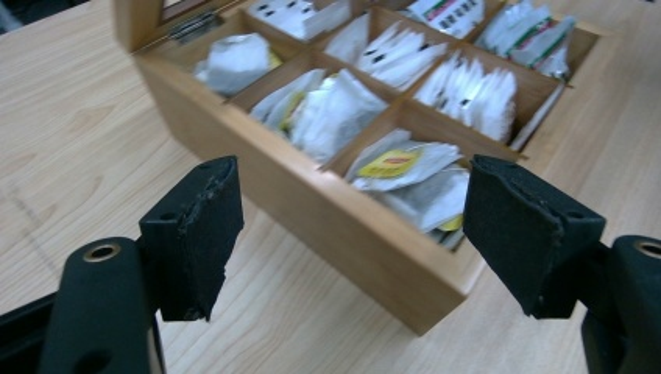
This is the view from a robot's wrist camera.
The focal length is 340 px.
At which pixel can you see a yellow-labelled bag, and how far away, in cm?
(395, 164), 16.8 cm

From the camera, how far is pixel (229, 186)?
About 9.3 cm.

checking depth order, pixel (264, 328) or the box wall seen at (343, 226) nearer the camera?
The box wall seen at (343, 226).

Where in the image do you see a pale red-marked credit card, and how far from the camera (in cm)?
I don't see any pale red-marked credit card in this image.

